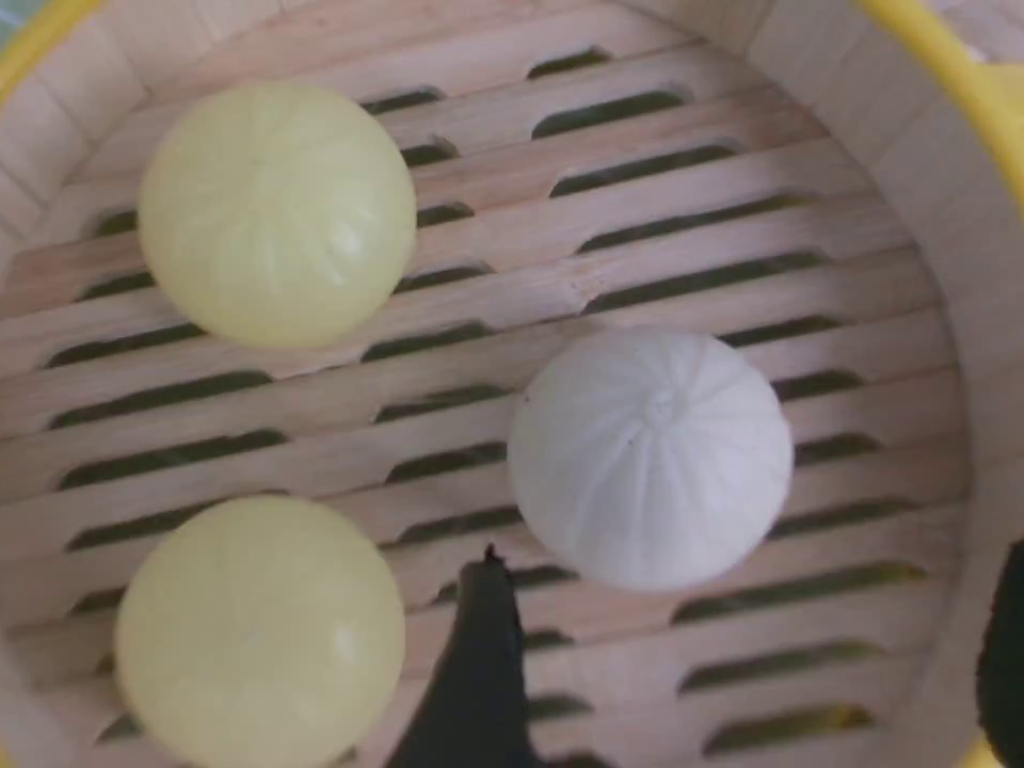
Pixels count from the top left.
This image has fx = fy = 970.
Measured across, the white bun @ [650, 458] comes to 50 mm.
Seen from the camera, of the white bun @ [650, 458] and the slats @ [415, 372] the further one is the slats.
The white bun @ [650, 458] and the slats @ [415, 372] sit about 63 mm from each other.
